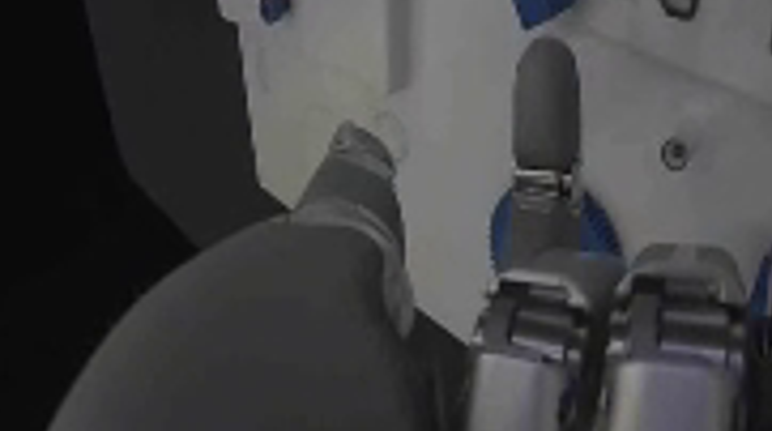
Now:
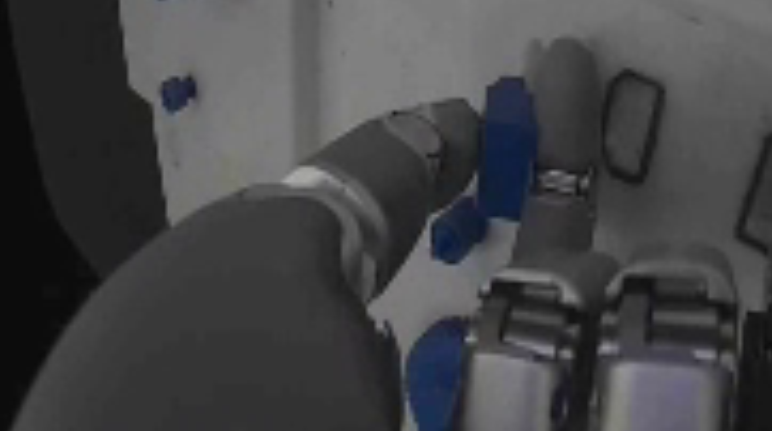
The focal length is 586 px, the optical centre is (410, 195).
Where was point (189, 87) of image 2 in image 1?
[285, 0]
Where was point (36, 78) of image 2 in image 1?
[111, 37]
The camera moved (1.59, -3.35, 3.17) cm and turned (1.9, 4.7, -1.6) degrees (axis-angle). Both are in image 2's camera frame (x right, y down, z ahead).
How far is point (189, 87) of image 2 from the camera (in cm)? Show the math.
Same point in image 1: (285, 0)
Lens distortion: too large to triangulate
Estimated depth: about 25.8 cm
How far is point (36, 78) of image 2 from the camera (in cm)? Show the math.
Same point in image 1: (111, 37)
Lens distortion: too large to triangulate
Estimated depth: about 53.2 cm
